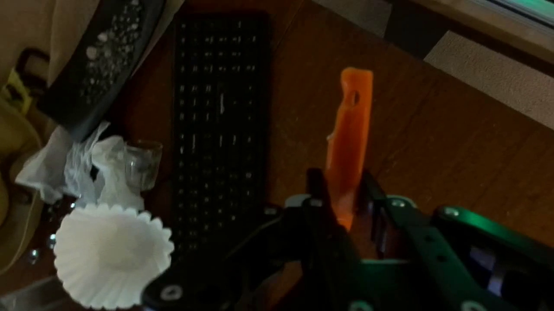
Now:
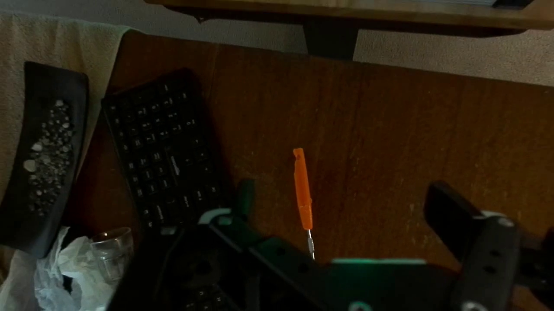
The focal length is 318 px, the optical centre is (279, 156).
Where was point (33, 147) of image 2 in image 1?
[99, 36]
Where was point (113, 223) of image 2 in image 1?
[148, 135]
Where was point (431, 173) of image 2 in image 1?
[459, 203]
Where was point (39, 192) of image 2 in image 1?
[92, 81]
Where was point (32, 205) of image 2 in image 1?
[83, 90]
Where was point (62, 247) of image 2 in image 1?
[99, 139]
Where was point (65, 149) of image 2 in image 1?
[126, 49]
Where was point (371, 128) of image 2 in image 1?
[421, 138]
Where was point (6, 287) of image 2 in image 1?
[41, 155]
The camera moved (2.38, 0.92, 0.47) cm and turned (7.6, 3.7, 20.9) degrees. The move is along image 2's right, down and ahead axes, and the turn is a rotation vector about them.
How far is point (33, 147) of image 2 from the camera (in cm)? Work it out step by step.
Same point in image 1: (99, 36)
Lens distortion: small
Corrected for the turn = (99, 36) rotated by (-7.6, -3.7, -20.9) degrees = (52, 153)
Shift in x = 52 - 33 = 19 px
Pixels from centre = 52 - 279 = -227 px
Depth = (focal length * move right - pixels from centre * move ahead) / shift = (318 * 2.38 - (-227) * 0.47) / 19 = (756.84 - (-106.69)) / 19 = 863.53 / 19 = 45.4 cm
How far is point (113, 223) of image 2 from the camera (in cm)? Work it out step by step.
Same point in image 1: (148, 135)
Lens distortion: small
Corrected for the turn = (148, 135) rotated by (-7.6, -3.7, -20.9) degrees = (131, 230)
Shift in x = 131 - 113 = 18 px
Pixels from centre = 131 - 279 = -148 px
Depth = (focal length * move right - pixels from centre * move ahead) / shift = (318 * 2.38 - (-148) * 0.47) / 18 = (756.84 - (-69.56)) / 18 = 826.4 / 18 = 45.9 cm
